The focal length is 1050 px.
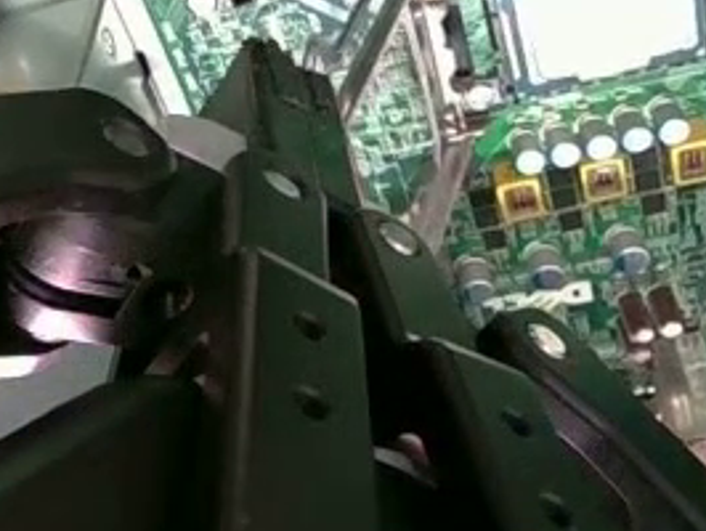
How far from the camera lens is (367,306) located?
0.376 ft

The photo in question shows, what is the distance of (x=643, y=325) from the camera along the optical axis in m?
0.274

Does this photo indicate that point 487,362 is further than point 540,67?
No

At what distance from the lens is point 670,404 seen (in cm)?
27.1

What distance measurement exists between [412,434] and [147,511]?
1.30 inches

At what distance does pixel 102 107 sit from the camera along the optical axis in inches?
4.52

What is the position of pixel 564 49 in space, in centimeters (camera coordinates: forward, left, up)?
(21.4, -4.1, 4.3)

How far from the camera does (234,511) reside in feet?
0.232

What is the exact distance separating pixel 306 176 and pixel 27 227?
1.41 inches

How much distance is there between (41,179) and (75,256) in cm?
1.3

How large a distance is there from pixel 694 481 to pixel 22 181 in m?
0.072

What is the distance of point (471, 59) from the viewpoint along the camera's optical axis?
8.69 inches

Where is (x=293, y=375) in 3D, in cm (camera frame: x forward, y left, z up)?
(8.8, 0.5, -0.9)

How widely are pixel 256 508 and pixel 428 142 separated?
0.565 ft

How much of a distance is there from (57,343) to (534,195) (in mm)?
148

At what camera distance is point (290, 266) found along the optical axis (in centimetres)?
10.5

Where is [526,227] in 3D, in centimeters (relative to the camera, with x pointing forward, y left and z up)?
(25.6, -4.0, 1.0)

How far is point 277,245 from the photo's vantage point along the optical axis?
109 millimetres

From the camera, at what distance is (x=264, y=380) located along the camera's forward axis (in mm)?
85
